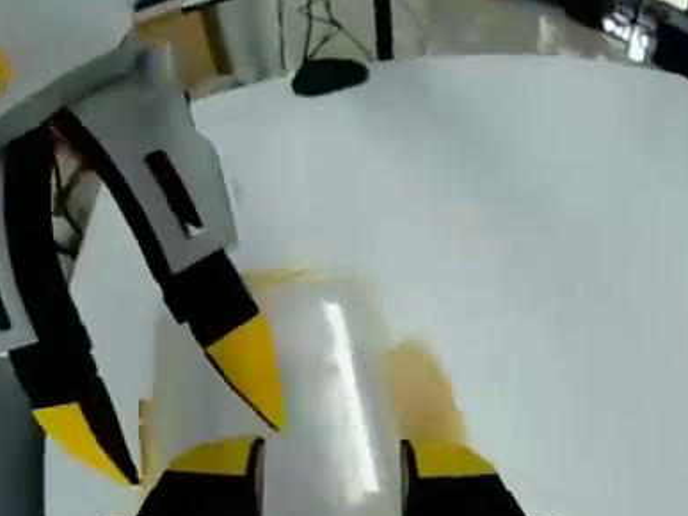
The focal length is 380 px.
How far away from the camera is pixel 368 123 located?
0.387m

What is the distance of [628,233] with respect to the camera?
268mm

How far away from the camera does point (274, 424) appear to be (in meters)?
0.119

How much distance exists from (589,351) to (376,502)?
6.61 inches

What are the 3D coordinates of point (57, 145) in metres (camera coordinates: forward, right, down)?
(0.094, -0.094, -0.039)

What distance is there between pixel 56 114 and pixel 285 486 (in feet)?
0.664

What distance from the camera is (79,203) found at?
0.657m

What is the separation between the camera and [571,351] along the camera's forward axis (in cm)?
21.2

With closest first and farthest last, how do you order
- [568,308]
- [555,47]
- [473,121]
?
[568,308]
[473,121]
[555,47]

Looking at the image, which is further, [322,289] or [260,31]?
[260,31]

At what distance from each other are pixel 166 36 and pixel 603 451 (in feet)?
6.075

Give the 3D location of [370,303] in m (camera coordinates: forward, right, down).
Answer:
(0.249, 0.018, 0.030)

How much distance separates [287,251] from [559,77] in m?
0.502

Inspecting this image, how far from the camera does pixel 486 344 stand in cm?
22.3

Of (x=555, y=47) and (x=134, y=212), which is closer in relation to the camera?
(x=134, y=212)

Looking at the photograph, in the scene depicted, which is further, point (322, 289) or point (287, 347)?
point (322, 289)

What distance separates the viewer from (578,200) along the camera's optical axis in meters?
0.297

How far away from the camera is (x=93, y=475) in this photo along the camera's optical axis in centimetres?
17.9

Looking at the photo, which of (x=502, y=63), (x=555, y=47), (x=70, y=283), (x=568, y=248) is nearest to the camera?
(x=568, y=248)

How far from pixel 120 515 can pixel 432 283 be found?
0.862ft

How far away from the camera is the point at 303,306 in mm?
251

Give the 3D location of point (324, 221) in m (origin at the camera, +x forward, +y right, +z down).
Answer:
(0.300, -0.015, -0.029)

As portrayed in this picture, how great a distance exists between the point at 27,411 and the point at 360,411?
0.271 metres
